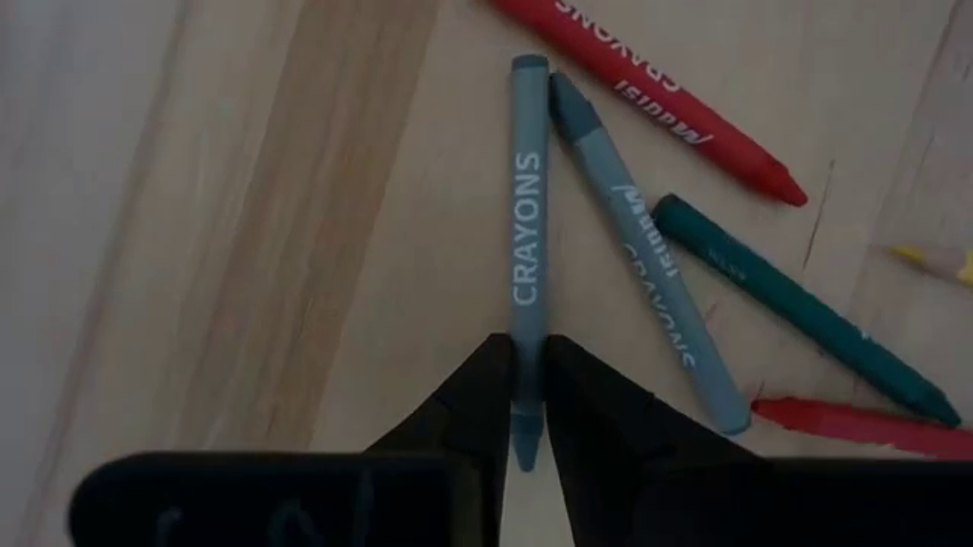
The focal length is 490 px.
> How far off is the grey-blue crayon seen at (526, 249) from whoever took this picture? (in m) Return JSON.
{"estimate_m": 0.101}
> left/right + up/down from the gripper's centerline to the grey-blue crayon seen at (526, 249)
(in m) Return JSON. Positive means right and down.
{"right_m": -0.003, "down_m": -0.026}
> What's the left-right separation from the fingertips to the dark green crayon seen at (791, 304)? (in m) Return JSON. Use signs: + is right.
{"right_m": 0.056}
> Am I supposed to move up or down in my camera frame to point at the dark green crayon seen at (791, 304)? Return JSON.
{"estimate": "up"}
